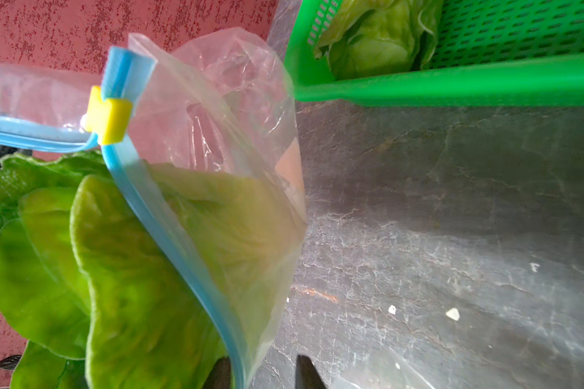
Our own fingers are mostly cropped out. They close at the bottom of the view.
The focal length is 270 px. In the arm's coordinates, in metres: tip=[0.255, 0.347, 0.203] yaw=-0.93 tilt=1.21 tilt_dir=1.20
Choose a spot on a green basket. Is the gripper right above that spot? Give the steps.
Green basket: pixel (530, 46)
Where the gripper would land: (471, 370)
Error right in the image ≈ 0.105 m
Error up in the image ≈ 0.207 m
Image right, in the arm's axes = (cos(yaw), sin(yaw)) = (cos(-0.93), sin(-0.93)) = (0.598, -0.802)
Image up, in the arm's axes = (-sin(yaw), cos(yaw)) = (0.802, 0.598)
Move = error right × image right + error up × image up = 0.105 × (0.598, -0.802) + 0.207 × (0.802, 0.598) = (0.229, 0.040) m
Goal = tip + move = (0.255, 0.347) + (0.229, 0.040) = (0.484, 0.387) m
Distance to move = √(0.229² + 0.040²) = 0.232 m
Lined up (within 0.02 m)? 0.232 ≥ 0.02, so no
